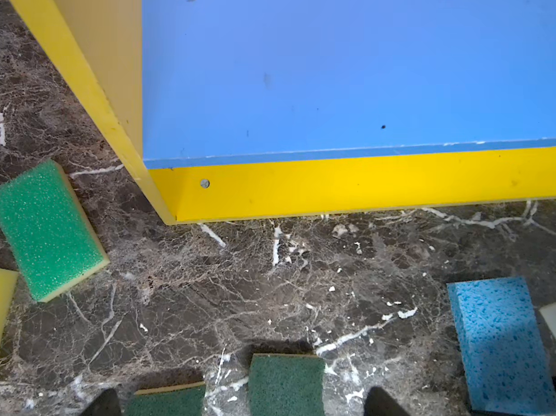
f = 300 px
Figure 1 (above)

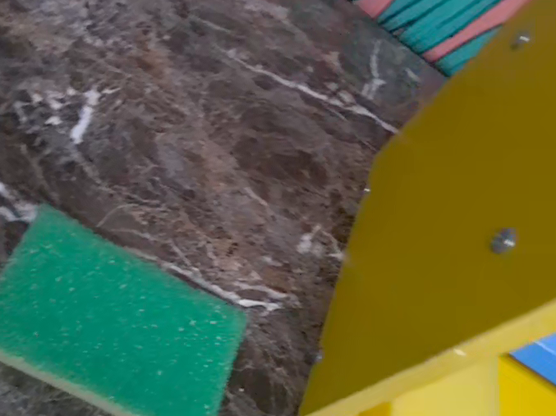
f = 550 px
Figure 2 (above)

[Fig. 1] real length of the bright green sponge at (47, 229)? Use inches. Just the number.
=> 4.6
